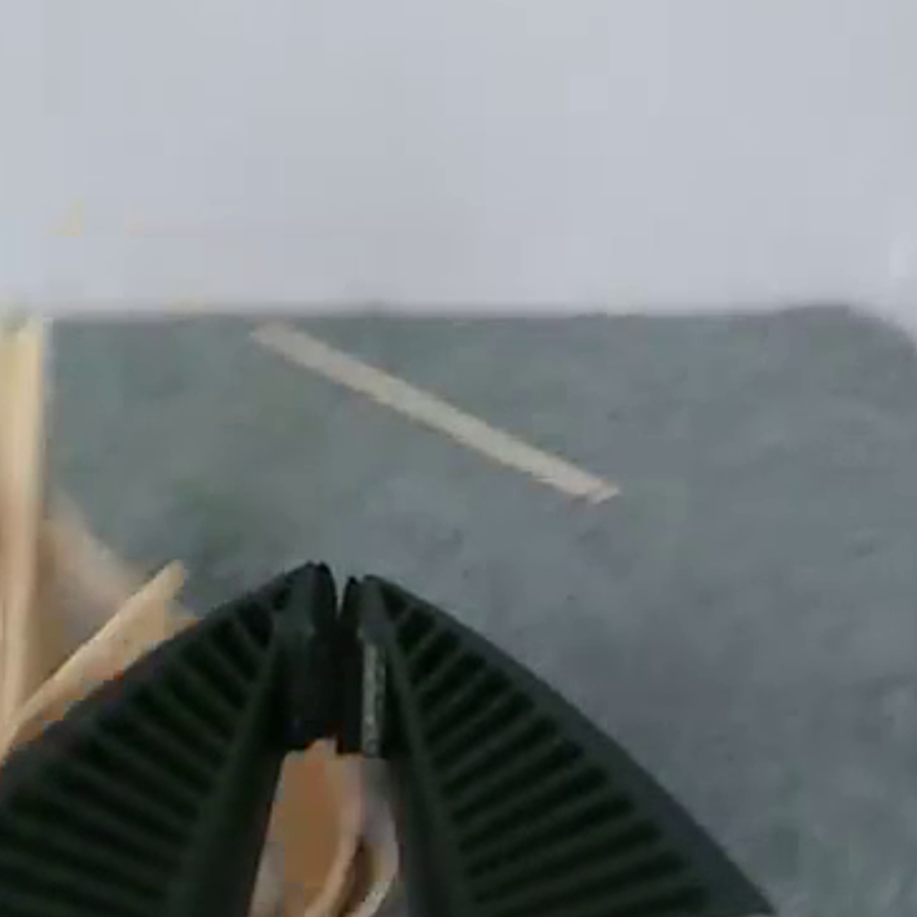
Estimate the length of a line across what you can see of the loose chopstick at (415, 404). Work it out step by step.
Physical size: about 20.2 cm
Edge pixels: (255, 326), (609, 498)
Size in pixels = sqrt((609 - 255)^2 + (498 - 326)^2) = 394 px
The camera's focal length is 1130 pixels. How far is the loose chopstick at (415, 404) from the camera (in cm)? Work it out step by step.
Depth = focal length * physical size / size in pixels = 1130 * 20.2 / 394 = 57.9 cm
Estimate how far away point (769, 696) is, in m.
0.49
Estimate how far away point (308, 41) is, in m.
0.49
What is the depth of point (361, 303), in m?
0.61
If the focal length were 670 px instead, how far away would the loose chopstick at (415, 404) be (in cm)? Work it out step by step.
Depth = focal length * physical size / size in pixels = 670 * 20.2 / 394 = 34.4 cm
